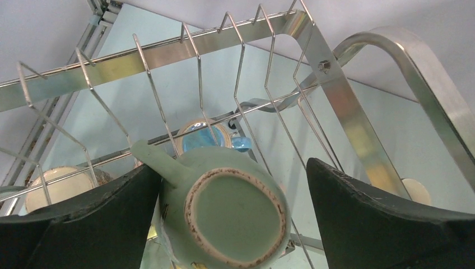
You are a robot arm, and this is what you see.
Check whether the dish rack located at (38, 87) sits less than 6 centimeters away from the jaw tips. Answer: no
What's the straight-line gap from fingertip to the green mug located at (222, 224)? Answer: roughly 4.7 centimeters
